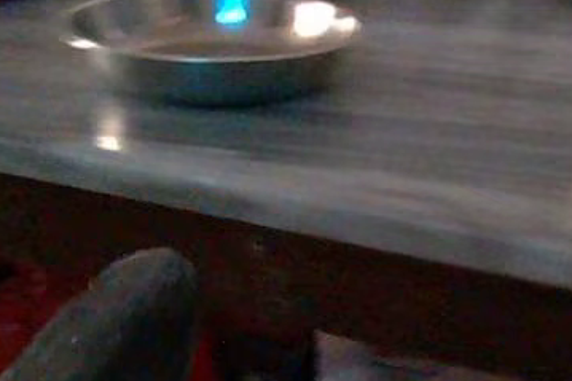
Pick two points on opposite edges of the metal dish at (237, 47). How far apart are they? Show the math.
True size ≈ 13.3 cm
Edges: (75, 47), (344, 47)
Size in the image = 344 - 75 = 269 px
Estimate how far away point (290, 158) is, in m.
0.280
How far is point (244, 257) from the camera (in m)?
0.275
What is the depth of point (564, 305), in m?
0.242
